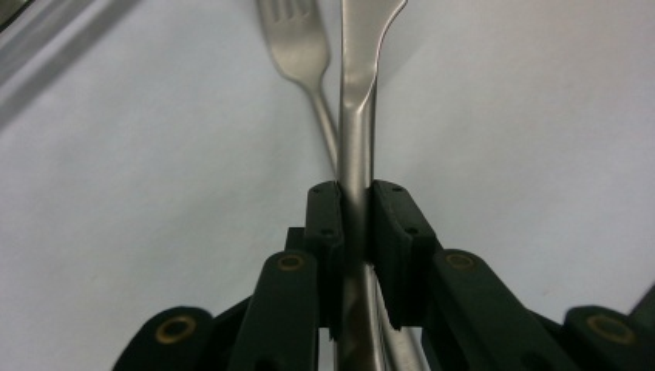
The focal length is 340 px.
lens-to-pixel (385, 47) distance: 5 inches
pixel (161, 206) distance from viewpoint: 5 inches
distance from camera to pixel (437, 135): 6 inches
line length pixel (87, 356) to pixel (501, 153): 7 inches
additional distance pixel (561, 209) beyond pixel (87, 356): 1 inch
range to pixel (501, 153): 6 inches
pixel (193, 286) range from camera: 5 inches
